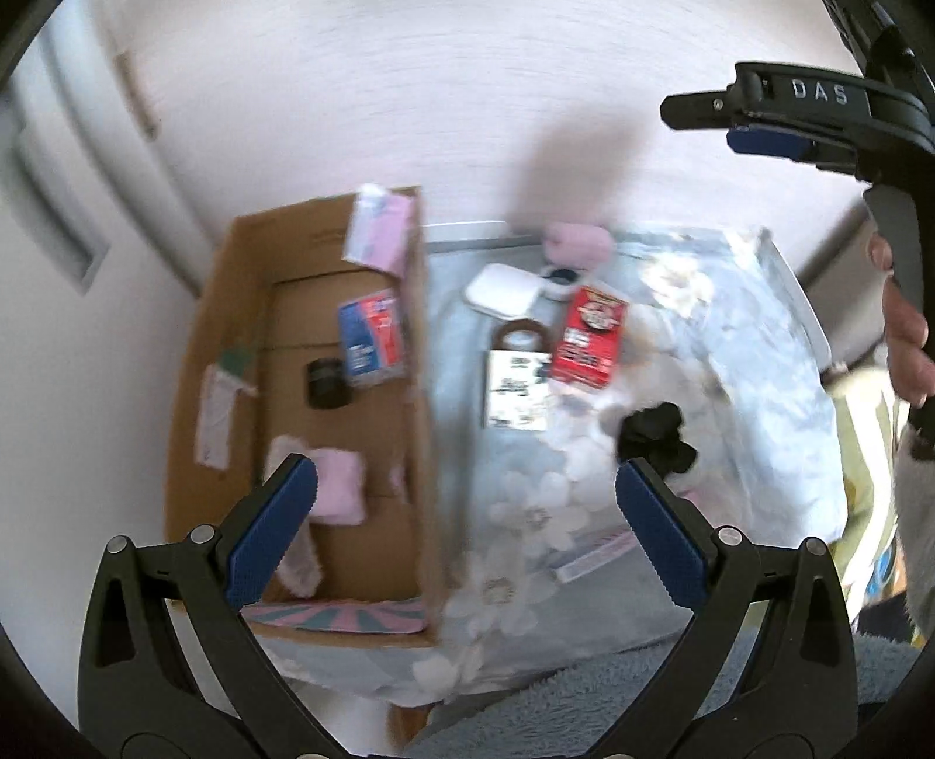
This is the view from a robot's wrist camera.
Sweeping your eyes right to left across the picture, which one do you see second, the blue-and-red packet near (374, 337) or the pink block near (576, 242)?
the blue-and-red packet
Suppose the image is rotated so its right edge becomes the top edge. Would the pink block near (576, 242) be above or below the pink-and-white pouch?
above
